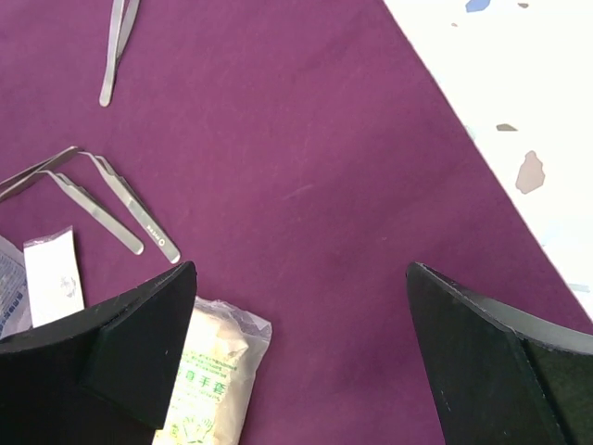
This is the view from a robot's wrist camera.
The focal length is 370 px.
i need the depth for the spot at pixel column 396, row 235
Tell me briefly. About 19.6 centimetres from the camera.
What's nearer the camera in this picture, the spot at pixel column 488, row 213 or the spot at pixel column 64, row 363? Answer in a sentence. The spot at pixel column 64, row 363 is nearer the lens.
Find the distance between the spot at pixel column 75, row 184 and the camera. Tell me briefly. Roughly 28.2 centimetres from the viewpoint.
Estimate the distance that separates the spot at pixel column 421, row 375 and the spot at pixel column 64, row 363. Tell me briefly. ~16.3 centimetres
